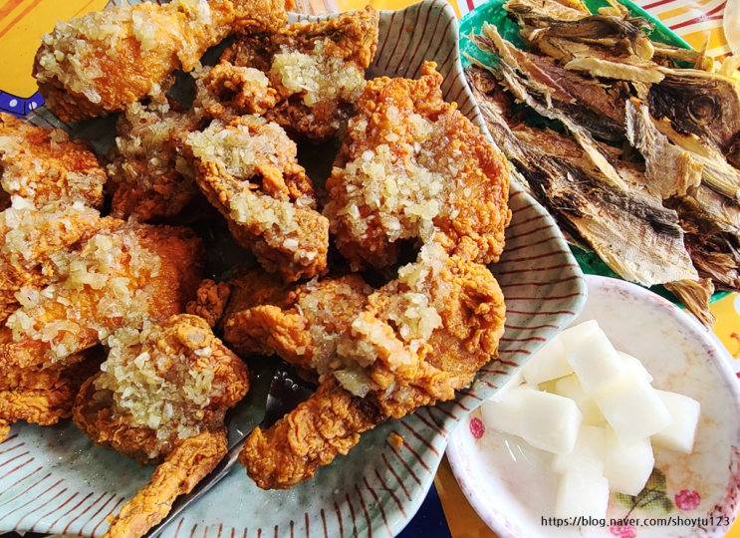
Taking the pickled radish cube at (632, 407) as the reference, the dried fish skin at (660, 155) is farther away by 54 mm.
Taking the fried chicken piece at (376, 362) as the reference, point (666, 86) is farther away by 140 mm.
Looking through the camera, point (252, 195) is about 204 mm away.
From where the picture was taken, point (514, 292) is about 213 mm away.
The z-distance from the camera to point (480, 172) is 210 mm.
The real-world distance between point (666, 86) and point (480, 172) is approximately 173 mm.
